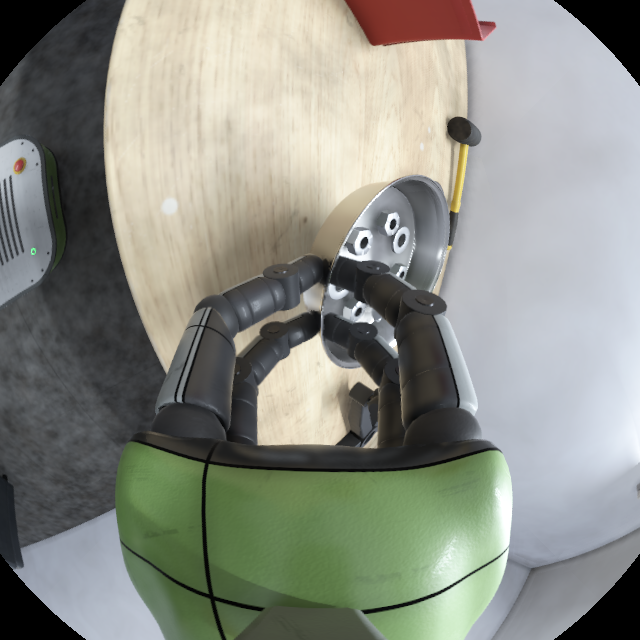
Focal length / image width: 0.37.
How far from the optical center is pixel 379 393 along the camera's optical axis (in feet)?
0.33

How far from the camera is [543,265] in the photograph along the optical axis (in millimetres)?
405

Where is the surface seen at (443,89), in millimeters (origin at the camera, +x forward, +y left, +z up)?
(254, -233, 435)

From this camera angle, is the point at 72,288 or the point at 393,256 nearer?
the point at 393,256

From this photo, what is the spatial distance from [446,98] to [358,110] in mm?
316

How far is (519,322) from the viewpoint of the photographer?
0.51m

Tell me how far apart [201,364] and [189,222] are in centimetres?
11.9

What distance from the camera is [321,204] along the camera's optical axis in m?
0.20

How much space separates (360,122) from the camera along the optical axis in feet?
0.61

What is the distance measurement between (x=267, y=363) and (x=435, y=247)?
0.583ft

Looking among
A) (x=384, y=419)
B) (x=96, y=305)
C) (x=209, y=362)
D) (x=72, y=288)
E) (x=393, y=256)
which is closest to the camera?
(x=209, y=362)

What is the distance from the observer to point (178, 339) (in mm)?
158

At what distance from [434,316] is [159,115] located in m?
0.18

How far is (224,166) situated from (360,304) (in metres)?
0.14

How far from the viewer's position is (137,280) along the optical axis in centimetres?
11.9

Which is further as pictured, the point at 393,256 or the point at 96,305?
the point at 96,305

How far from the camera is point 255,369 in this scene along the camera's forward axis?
4.21 inches

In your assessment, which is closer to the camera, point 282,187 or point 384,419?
point 384,419

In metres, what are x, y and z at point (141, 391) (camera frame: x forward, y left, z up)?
(0.948, 0.915, -0.367)

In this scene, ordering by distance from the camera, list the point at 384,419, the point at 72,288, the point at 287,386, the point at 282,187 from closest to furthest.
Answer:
1. the point at 384,419
2. the point at 282,187
3. the point at 287,386
4. the point at 72,288

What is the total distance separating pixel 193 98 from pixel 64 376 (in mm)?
1234

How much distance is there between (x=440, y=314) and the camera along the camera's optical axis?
74 millimetres

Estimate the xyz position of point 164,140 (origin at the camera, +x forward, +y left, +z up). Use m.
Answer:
(0.091, 0.092, 0.106)
